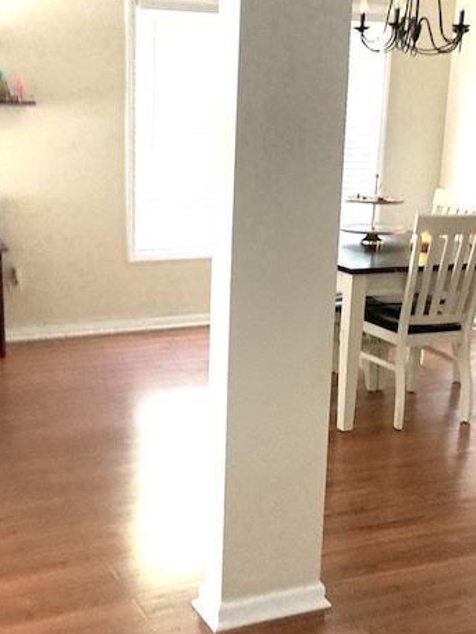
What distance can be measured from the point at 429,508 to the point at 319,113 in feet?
5.77

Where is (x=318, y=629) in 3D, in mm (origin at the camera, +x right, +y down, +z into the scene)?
(235, 918, 2714)

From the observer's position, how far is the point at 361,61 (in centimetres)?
662

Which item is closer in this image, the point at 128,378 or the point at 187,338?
the point at 128,378

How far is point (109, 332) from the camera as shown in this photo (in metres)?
6.14

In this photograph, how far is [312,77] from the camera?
8.09 ft

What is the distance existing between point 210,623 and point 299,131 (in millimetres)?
1420

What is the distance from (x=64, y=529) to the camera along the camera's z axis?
3.31 meters

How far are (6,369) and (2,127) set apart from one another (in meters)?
1.50

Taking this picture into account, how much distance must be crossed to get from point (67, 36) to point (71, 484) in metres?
3.14

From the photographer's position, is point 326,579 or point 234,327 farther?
point 326,579

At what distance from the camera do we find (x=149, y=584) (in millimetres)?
2938

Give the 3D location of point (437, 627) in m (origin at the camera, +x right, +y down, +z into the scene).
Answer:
(0.59, 0.92, 2.75)

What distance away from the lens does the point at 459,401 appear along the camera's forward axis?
4752mm

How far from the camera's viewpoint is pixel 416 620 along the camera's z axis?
2.78 metres

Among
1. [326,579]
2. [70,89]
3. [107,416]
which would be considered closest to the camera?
[326,579]

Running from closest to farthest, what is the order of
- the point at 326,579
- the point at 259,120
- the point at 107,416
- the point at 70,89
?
1. the point at 259,120
2. the point at 326,579
3. the point at 107,416
4. the point at 70,89

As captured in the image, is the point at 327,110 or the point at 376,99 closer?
the point at 327,110

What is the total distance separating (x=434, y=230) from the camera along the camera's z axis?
4.21 meters

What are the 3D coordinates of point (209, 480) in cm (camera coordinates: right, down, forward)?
(-8, 48, 271)

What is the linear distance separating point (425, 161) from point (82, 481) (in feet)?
13.7

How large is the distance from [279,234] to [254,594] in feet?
3.48

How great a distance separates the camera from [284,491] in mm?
2702
